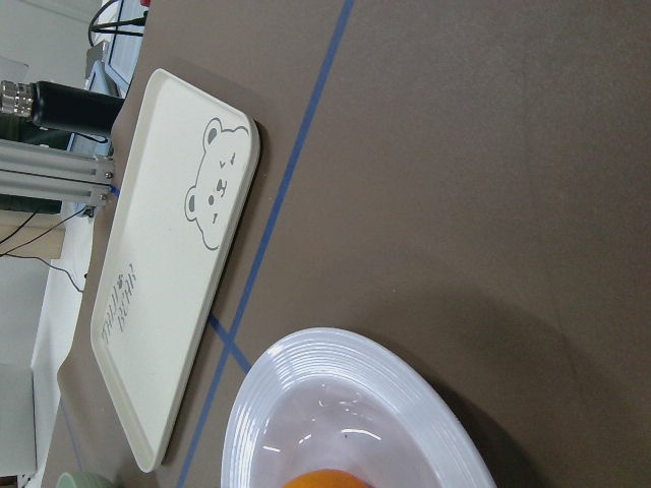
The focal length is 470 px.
Depth reading at pixel (201,75), in inches? Roughly is fine. Tell me briefly. Answer: Pixel (201,75) is at a depth of 16 inches.
Please tell me the depth of pixel (175,245) as seen from the camera. Answer in inches. Roughly is fine. Tell me briefly. Answer: The camera sees pixel (175,245) at a depth of 17 inches.
Camera-to-pixel (128,333) range, in inches? Roughly is fine. Tell me briefly. Answer: Along the camera's viewing axis, pixel (128,333) is 20 inches out.
distance camera pixel (466,414)
Answer in inches. Roughly is fine. Tell me briefly. Answer: From the viewpoint of this photo, pixel (466,414) is 8 inches away.
